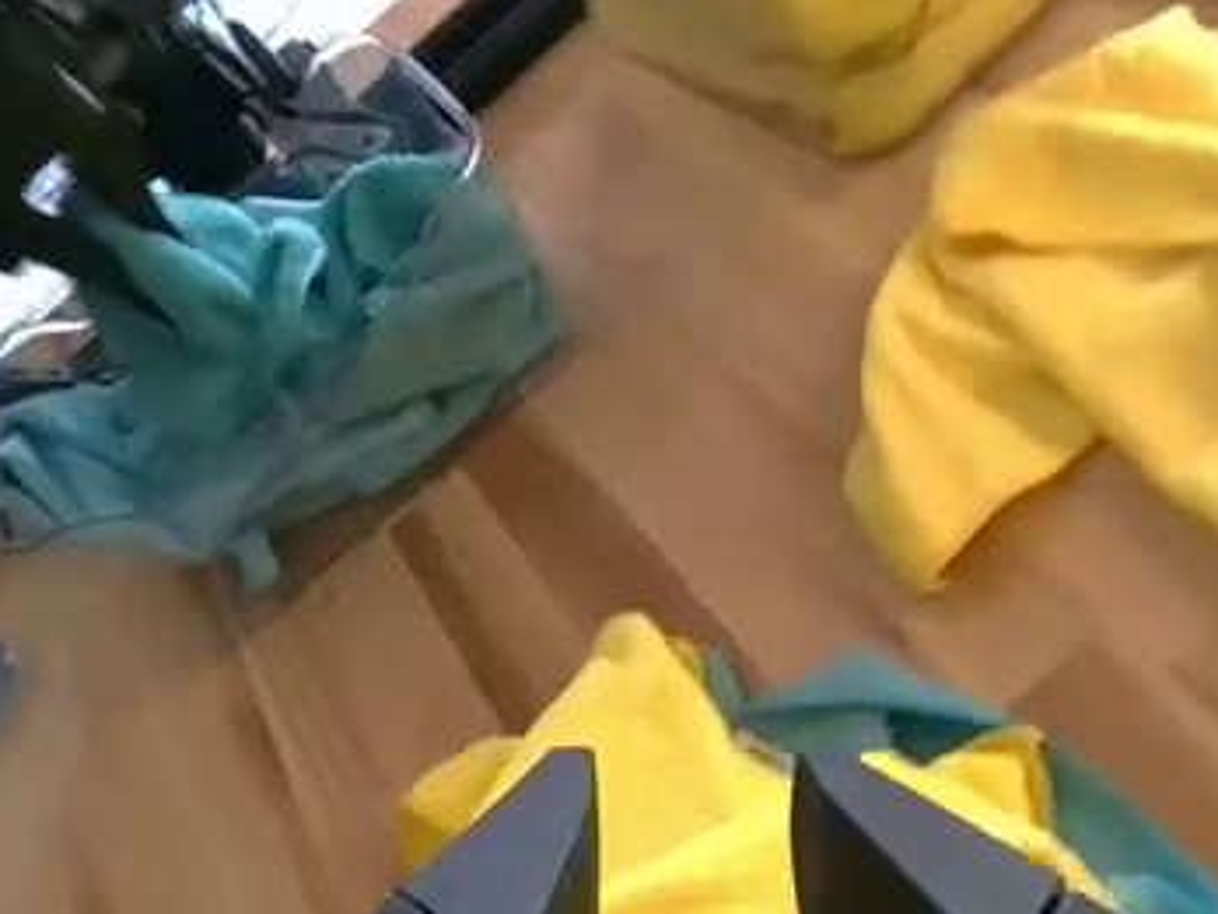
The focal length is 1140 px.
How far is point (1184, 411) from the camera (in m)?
0.34
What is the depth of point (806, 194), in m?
0.49
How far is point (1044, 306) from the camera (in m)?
0.38
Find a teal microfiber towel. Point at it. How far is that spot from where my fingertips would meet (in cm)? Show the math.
Where the fingertips would meet: pixel (715, 794), depth ~ 10.9 cm
Teal microfiber towel: pixel (358, 302), depth ~ 47.0 cm
Forward = object depth - fingertip depth = 47.0 - 10.9 = 36.1 cm
Right of the fingertips ~ -11.3 cm
Down from the fingertips ~ -14.2 cm
Straight-line distance = sqrt(forward**2 + right**2 + down**2) = sqrt(36.1**2 + (-11.3)**2 + (-14.2)**2) = 40.4 cm
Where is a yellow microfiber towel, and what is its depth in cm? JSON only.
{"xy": [1135, 285], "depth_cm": 36.4}
